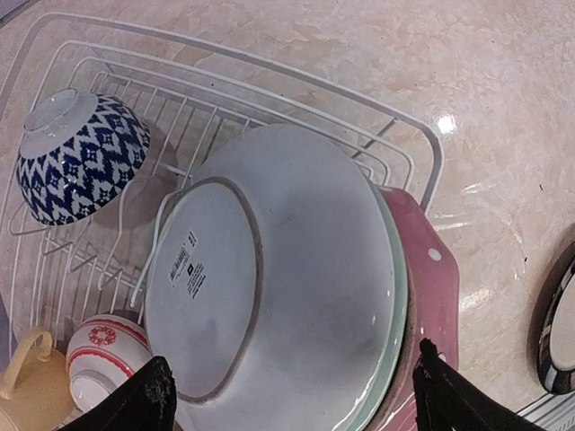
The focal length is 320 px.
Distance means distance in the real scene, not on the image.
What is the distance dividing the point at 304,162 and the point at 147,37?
25.2 centimetres

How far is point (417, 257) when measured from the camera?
5.03 inches

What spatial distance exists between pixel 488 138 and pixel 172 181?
12.39 inches

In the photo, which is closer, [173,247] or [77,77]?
[173,247]

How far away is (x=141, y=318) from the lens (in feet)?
0.91

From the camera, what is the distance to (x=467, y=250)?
0.919 feet

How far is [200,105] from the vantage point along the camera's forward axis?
0.27m

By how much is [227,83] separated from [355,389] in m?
0.26

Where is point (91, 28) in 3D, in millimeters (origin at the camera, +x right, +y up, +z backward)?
(-223, 214, -267)

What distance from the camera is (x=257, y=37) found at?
0.886 ft

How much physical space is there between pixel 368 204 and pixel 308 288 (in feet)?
0.14

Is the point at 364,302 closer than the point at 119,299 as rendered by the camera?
Yes

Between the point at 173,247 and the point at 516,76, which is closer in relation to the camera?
the point at 173,247

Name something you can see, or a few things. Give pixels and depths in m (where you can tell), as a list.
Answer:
- blue-and-white bowl (76,157): 0.164 m
- red-patterned bowl (103,355): 0.216 m
- pink dotted plate (437,278): 0.124 m
- white-backed plate (269,278): 0.133 m
- yellow mug (22,386)
- pale green plate (399,294): 0.116 m

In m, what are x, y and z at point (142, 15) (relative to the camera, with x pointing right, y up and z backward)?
(-0.156, 0.215, -0.268)

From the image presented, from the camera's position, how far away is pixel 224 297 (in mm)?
147

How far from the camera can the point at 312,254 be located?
0.13m

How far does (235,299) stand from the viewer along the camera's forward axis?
14.1cm
